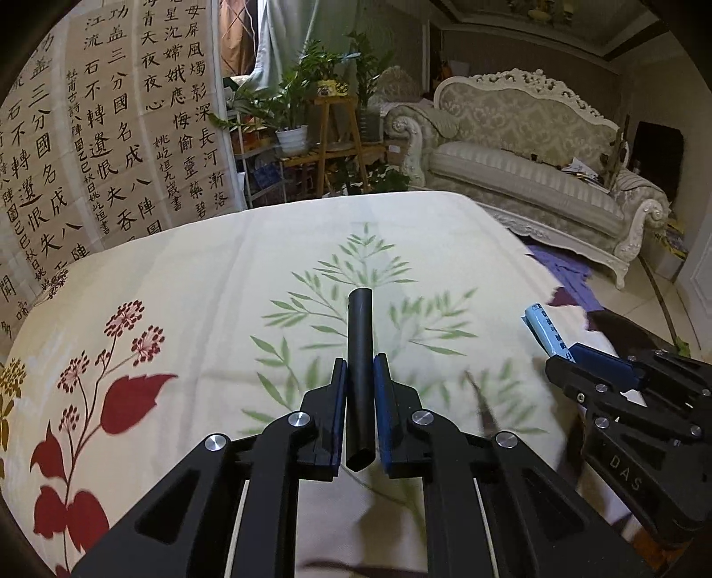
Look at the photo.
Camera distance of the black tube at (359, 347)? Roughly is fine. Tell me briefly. From the lens, the black tube at (359, 347) is about 123 millimeters away.
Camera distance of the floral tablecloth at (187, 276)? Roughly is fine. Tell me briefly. From the lens, the floral tablecloth at (187, 276) is about 249 millimeters away.
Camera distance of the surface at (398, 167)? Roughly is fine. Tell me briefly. From the lens, the surface at (398, 167) is about 1767 millimeters away.
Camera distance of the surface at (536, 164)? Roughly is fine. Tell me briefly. From the lens, the surface at (536, 164) is about 1192 millimeters away.
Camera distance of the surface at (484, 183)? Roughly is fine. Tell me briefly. From the lens, the surface at (484, 183) is about 1337 millimeters away.
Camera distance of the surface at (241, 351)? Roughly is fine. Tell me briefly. From the lens, the surface at (241, 351) is about 181 millimeters away.
